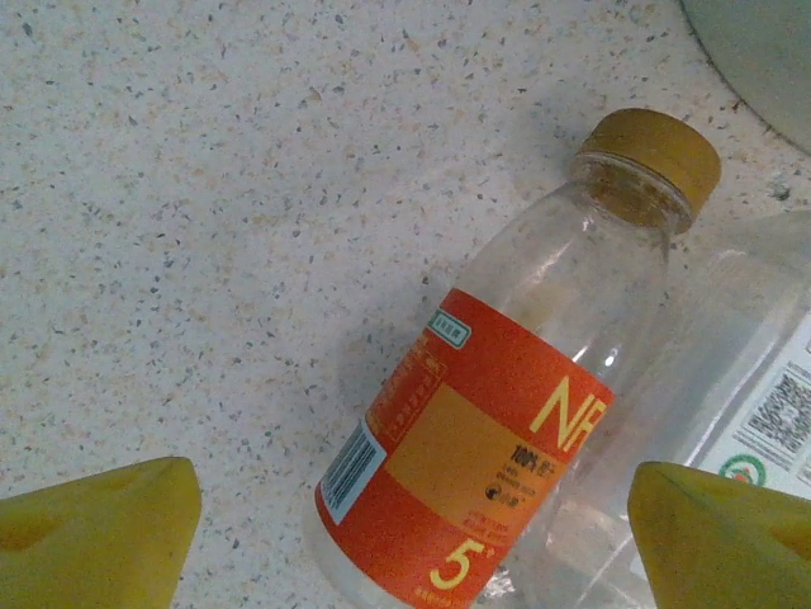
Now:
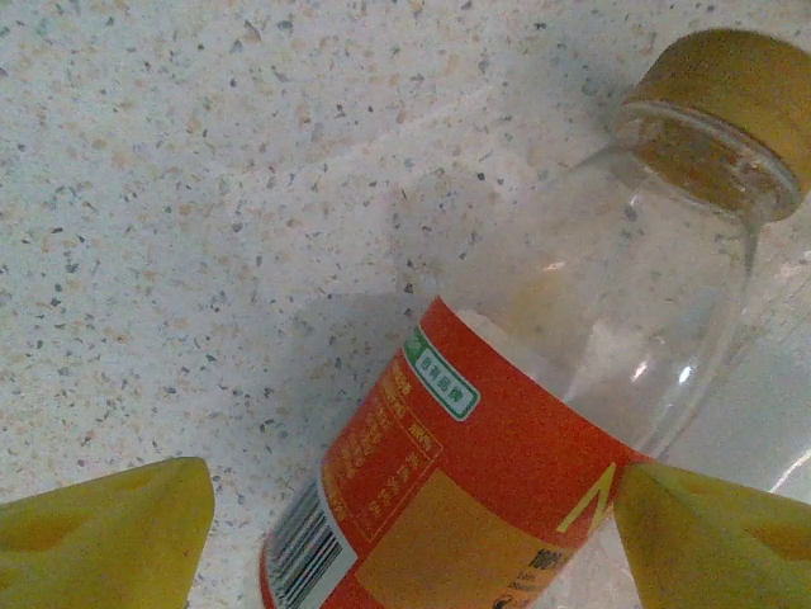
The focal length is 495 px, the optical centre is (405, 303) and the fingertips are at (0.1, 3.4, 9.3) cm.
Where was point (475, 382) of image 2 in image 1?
[470, 324]
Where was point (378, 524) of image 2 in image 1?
[401, 429]
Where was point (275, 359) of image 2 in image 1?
[320, 335]
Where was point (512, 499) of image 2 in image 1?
[496, 402]
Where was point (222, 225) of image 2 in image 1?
[285, 231]
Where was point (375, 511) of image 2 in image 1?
[400, 421]
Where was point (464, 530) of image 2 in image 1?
[461, 425]
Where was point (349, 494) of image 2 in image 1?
[383, 415]
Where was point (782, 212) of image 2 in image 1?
[683, 227]
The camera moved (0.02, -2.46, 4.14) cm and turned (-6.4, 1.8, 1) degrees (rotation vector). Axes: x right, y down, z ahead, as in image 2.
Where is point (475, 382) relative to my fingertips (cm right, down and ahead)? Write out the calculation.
Match in image 1: (470, 324)
Lens distortion: small
Without the rotation = (470, 324) rotated by (6.4, -1.8, -1) degrees = (454, 268)
Shift in y = 268 - 382 = -114 px
Pixels from centre = 268 - 303 = -35 px
Depth = (focal length · move down - pixels from centre · move ahead) / shift = (495 · (-2.46) - (-35) · 4.14) / (-114) = (-1217.7 - (-144.9)) / (-114) = -1072.8 / (-114) = 9.4 cm
Right of the camera = (x - centre x) · depth / focal length = (475 - 405) · 9.4 / 495 = 1.3 cm
Down from the camera = (y - centre y) · depth / focal length = (382 - 303) · 9.4 / 495 = 1.5 cm
Offset = (right, down, depth) - fingertips = (1.3, 1.5, 9.4) - (0.1, 3.4, 9.3) = (1.2, -1.9, 0.1) cm
Would the fingertips close on that exact spot? maybe
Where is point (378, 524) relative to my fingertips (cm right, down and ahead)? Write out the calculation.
Match in image 1: (401, 429)
Lens distortion: small
Without the rotation = (401, 429) rotated by (6.4, -1.8, -1) degrees = (387, 372)
Shift in y = 372 - 524 = -152 px
Pixels from centre = 372 - 303 = 69 px
Depth = (focal length · move down - pixels from centre · move ahead) / shift = (495 · (-2.46) - 69 · 4.14) / (-152) = (-1217.7 - 285.66) / (-152) = -1503.36 / (-152) = 9.9 cm
Right of the camera = (x - centre x) · depth / focal length = (378 - 405) · 9.9 / 495 = -0.5 cm
Down from the camera = (y - centre y) · depth / focal length = (524 - 303) · 9.9 / 495 = 4.4 cm
Offset = (right, down, depth) - fingertips = (-0.5, 4.4, 9.9) - (0.1, 3.4, 9.3) = (-0.6, 1.0, 0.6) cm
Would the fingertips close on that exact spot? maybe
